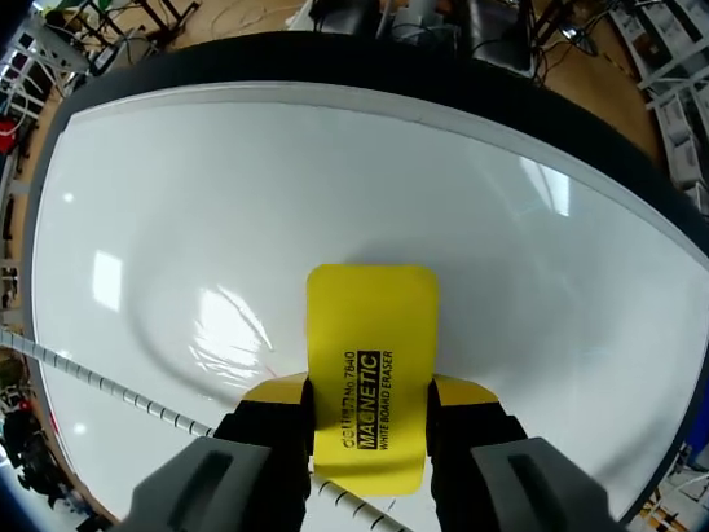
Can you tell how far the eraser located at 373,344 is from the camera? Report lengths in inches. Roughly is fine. 4
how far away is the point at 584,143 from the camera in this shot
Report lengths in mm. 124
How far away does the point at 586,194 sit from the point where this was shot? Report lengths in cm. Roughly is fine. 12
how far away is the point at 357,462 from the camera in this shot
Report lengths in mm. 86
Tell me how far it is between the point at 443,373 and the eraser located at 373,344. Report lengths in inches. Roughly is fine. 2
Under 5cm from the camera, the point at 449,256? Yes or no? No.
